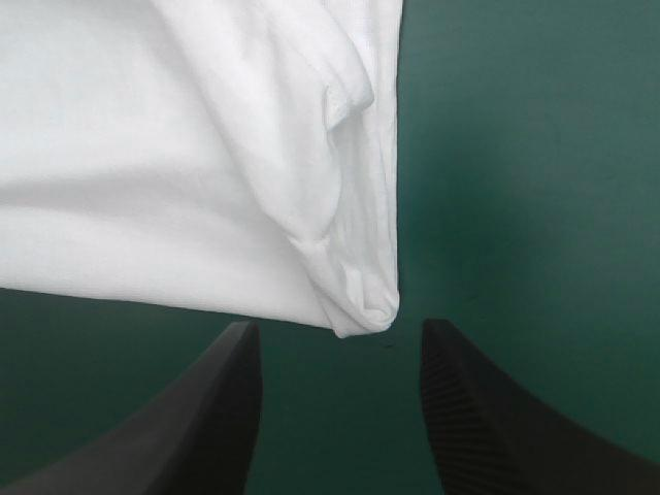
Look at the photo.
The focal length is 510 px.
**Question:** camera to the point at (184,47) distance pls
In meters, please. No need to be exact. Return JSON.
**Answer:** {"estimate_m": 0.22}

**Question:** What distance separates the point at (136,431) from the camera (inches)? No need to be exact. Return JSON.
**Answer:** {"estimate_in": 3}

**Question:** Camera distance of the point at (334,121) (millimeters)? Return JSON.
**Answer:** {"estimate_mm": 186}

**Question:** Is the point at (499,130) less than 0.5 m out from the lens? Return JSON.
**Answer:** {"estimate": true}

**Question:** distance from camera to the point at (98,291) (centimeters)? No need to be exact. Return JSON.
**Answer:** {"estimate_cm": 25}

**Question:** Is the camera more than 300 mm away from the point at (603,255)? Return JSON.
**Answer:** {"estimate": false}

